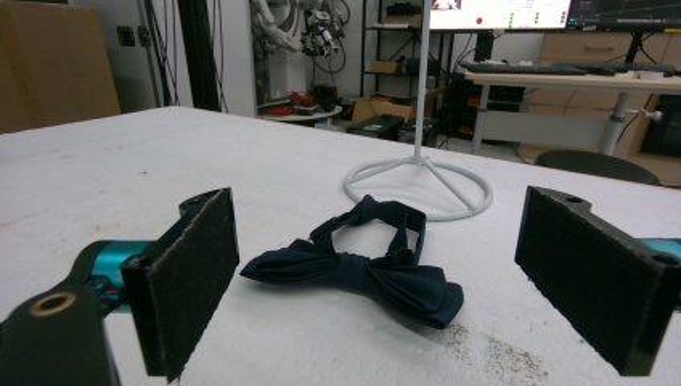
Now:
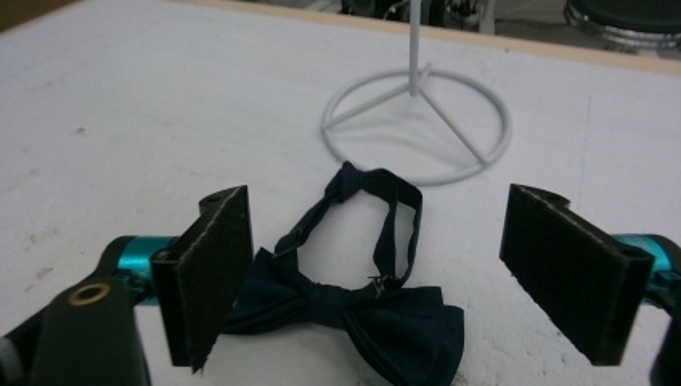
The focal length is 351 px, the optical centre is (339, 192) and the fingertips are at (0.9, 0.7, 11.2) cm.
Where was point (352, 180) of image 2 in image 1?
[371, 207]
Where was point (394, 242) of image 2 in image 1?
[406, 234]
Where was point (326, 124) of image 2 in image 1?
[348, 180]
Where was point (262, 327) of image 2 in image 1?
[297, 279]
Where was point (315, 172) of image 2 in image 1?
[338, 208]
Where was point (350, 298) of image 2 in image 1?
[373, 261]
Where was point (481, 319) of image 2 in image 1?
[476, 296]
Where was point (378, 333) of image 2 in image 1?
[395, 285]
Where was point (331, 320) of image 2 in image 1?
[357, 276]
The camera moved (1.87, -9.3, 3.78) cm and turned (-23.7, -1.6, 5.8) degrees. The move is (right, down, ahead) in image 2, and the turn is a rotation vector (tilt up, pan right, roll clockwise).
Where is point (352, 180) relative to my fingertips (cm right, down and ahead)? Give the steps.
Same point in image 1: (371, 207)
Lens distortion: small
With the camera's turn undone = (371, 207) rotated by (23.7, 1.6, -5.8) degrees = (377, 51)
Disparity in y = 51 - 180 = -129 px
Pixels from centre = 51 - 192 = -141 px
Depth = (focal length * move down - pixels from centre * move ahead) / disparity = (351 * (-9.3) - (-141) * 3.78) / (-129) = (-3264.3 - (-532.98)) / (-129) = -2731.32 / (-129) = 21.2 cm
Right of the camera = (x - centre x) * depth / focal length = (352 - 339) * 21.2 / 351 = 0.8 cm
Down from the camera = (y - centre y) * depth / focal length = (180 - 192) * 21.2 / 351 = -0.7 cm
Offset = (right, down, depth) - fingertips = (0.8, -0.7, 21.2) - (0.9, 0.7, 11.2) = (-0.1, -1.4, 10.0) cm
If I closed now, would that point be between the fingertips? no
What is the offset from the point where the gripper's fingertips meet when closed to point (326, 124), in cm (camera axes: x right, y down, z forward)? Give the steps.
Same point in image 1: (348, 180)
Lens distortion: small
With the camera's turn undone = (348, 180) rotated by (23.7, 1.6, -5.8) degrees = (350, 22)
Disparity in y = 22 - 124 = -102 px
Pixels from centre = 22 - 192 = -170 px
Depth = (focal length * move down - pixels from centre * move ahead) / disparity = (351 * (-9.3) - (-170) * 3.78) / (-102) = (-3264.3 - (-642.6)) / (-102) = -2621.7 / (-102) = 25.7 cm
Right of the camera = (x - centre x) * depth / focal length = (326 - 339) * 25.7 / 351 = -1.0 cm
Down from the camera = (y - centre y) * depth / focal length = (124 - 192) * 25.7 / 351 = -5.0 cm
Offset = (right, down, depth) - fingertips = (-1.0, -5.0, 25.7) - (0.9, 0.7, 11.2) = (-1.9, -5.7, 14.5) cm
If I closed now, would that point be between the fingertips? no
